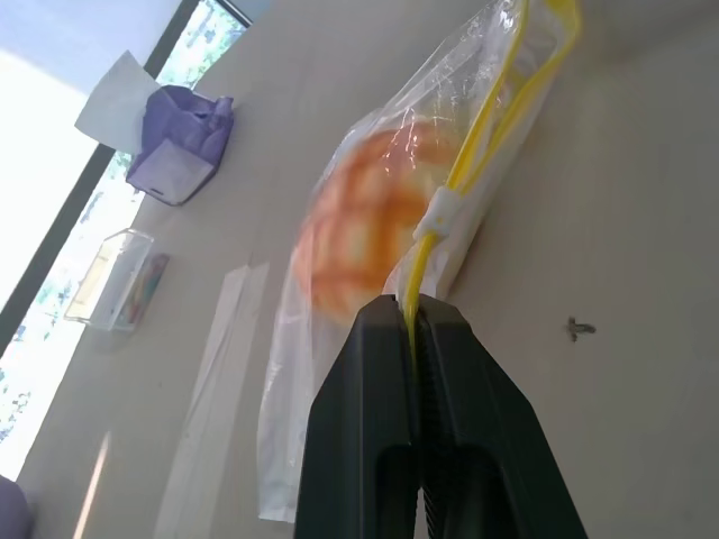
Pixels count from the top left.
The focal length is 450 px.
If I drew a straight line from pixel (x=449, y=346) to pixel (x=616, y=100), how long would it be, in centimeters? 12.4 cm
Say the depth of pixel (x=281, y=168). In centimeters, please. 34.7 cm
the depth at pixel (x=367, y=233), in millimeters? 162 mm
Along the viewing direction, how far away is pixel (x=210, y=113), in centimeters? 50.1 cm
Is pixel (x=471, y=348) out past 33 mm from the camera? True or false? True
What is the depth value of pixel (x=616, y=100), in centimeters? 14.6 cm
